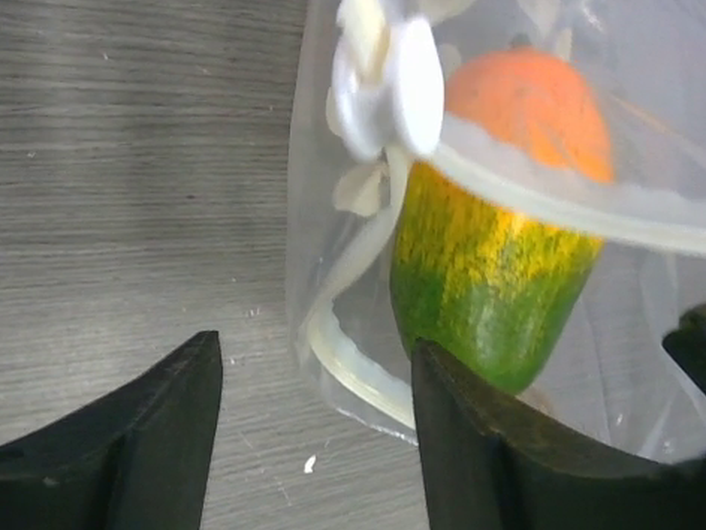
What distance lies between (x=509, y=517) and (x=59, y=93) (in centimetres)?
19.4

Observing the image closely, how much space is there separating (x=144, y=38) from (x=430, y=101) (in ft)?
0.446

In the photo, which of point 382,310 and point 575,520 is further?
point 382,310

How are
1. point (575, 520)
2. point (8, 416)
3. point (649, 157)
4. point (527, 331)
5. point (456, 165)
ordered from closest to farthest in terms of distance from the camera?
1. point (575, 520)
2. point (456, 165)
3. point (527, 331)
4. point (8, 416)
5. point (649, 157)

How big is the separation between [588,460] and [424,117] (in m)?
0.069

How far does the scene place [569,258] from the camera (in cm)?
16.4

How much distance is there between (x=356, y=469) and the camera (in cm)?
29.5

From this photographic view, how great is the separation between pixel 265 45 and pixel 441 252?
0.120 m

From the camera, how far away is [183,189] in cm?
22.4

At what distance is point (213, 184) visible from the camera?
23.0 cm

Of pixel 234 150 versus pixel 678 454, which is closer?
pixel 234 150

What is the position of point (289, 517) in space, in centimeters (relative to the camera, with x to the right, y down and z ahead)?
(-3.1, 12.3, 28.1)

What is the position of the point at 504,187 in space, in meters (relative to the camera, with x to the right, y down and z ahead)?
(0.034, -0.017, 0.134)

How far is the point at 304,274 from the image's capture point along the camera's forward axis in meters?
0.258

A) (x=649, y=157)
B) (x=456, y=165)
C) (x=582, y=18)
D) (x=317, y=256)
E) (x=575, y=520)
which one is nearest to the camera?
(x=575, y=520)

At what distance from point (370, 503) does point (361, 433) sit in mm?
43

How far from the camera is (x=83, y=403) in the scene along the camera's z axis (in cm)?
22.0

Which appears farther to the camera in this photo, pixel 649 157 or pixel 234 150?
pixel 649 157

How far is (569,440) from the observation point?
3.29 inches

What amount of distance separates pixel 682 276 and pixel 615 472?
1.279 ft

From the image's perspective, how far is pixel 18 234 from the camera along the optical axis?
19.8cm

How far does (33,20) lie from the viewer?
188mm

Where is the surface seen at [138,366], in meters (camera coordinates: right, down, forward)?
(-0.085, 0.040, 0.228)
